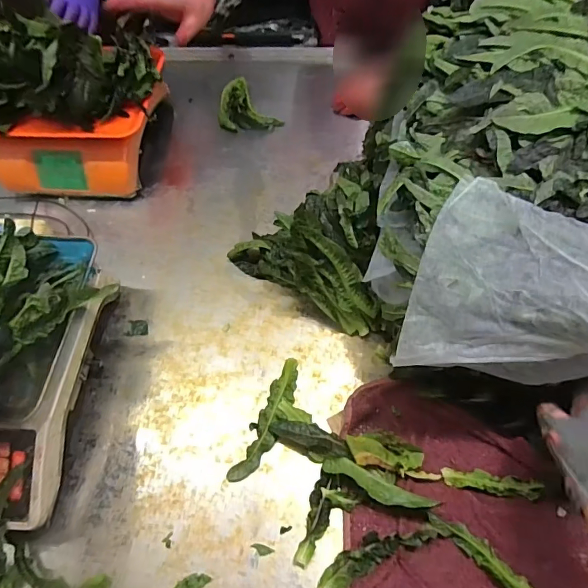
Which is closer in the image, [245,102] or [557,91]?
[557,91]

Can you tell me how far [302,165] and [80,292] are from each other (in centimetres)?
43.8

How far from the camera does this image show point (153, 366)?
0.573m

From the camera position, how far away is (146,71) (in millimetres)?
663

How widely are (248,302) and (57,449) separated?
291mm

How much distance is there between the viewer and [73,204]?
2.391 feet

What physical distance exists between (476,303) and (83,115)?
1.947 ft

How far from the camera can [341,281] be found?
1.767ft

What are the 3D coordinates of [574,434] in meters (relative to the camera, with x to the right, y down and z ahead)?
(0.261, 0.130, 0.398)

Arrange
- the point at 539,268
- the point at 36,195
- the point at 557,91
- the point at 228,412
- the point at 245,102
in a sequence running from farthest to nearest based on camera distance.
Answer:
1. the point at 245,102
2. the point at 36,195
3. the point at 228,412
4. the point at 557,91
5. the point at 539,268

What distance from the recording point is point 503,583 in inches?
16.96

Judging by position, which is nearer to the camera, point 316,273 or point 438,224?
point 438,224

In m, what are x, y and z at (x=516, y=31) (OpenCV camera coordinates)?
(0.226, -0.267, 0.435)

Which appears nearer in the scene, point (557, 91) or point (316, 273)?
point (557, 91)

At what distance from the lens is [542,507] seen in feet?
1.535

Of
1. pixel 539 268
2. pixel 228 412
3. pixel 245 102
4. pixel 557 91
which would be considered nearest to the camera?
pixel 539 268

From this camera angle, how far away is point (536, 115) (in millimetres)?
399

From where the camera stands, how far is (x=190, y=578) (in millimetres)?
445

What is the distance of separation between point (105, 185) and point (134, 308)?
223 millimetres

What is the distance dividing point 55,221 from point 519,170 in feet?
2.304

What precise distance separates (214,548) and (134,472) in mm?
127

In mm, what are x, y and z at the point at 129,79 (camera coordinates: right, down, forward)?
(-250, -326, 651)

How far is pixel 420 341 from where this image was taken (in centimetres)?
41.3
